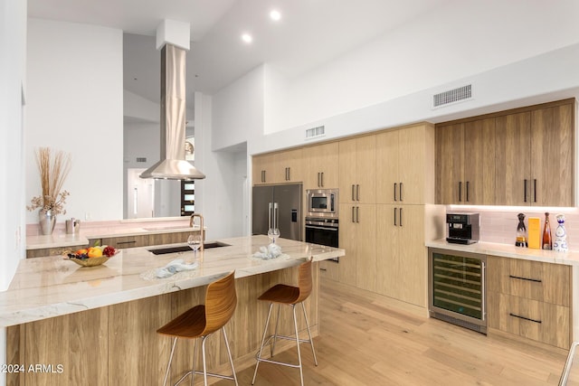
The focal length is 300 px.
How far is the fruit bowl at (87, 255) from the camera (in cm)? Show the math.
Edge pixels: (64, 258), (117, 249)
Real size ≈ 36.1 cm
Size in the image = √((117 - 64)² + (258 - 249)²) = 54 px
Distance from the camera = focal length · real size / size in the image = 300 · 36.1 / 54 = 200.6 cm
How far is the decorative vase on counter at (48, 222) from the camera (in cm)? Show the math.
Edge pixels: (47, 209), (47, 235)
Real size ≈ 32.5 cm
Size in the image = 235 - 209 = 26 px
Distance from the camera = focal length · real size / size in the image = 300 · 32.5 / 26 = 375.0 cm
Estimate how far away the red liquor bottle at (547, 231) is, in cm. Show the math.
Edge pixels: (547, 212), (547, 249)
Real size ≈ 37.1 cm
Size in the image = 249 - 212 = 37 px
Distance from the camera = focal length · real size / size in the image = 300 · 37.1 / 37 = 300.8 cm
